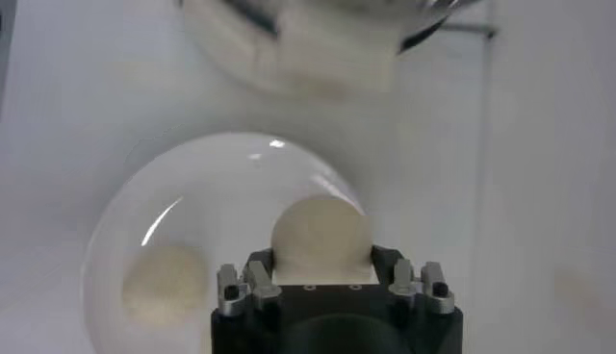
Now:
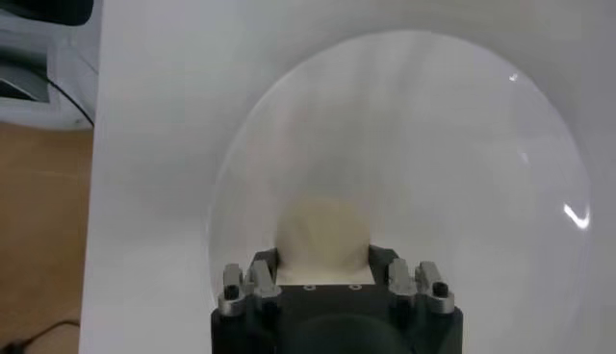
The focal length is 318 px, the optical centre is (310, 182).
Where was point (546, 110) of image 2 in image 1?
[336, 183]
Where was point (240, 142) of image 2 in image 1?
[110, 212]
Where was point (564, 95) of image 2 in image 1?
[359, 169]
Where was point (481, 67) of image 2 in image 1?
[290, 156]
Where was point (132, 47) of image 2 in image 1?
[25, 141]
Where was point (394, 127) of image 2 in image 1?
[233, 195]
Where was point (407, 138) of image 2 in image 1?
[244, 202]
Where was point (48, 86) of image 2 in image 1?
out of view
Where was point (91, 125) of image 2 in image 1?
out of view
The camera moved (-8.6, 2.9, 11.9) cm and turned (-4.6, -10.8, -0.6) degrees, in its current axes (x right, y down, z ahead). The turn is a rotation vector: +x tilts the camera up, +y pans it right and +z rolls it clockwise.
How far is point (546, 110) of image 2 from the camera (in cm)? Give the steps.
In image 1: (336, 183)
Lens distortion: small
With the camera's turn undone = (336, 183) rotated by (4.6, 10.8, 0.6) degrees = (398, 158)
Parallax in x = 398 - 546 = -148 px
Pixels from centre = 398 - 310 = 88 px
Depth = (focal length · move right - pixels from centre · move ahead) / parallax = (318 · (-8.6) - 88 · 11.9) / (-148) = (-2734.8 - 1047.2) / (-148) = -3782 / (-148) = 25.6 cm
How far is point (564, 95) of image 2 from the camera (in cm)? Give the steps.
In image 1: (359, 169)
Lens distortion: small
With the camera's turn undone = (359, 169) rotated by (4.6, 10.8, 0.6) degrees = (424, 143)
Parallax in x = 424 - 564 = -140 px
Pixels from centre = 424 - 310 = 114 px
Depth = (focal length · move right - pixels from centre · move ahead) / parallax = (318 · (-8.6) - 114 · 11.9) / (-140) = (-2734.8 - 1356.6) / (-140) = -4091.4 / (-140) = 29.2 cm
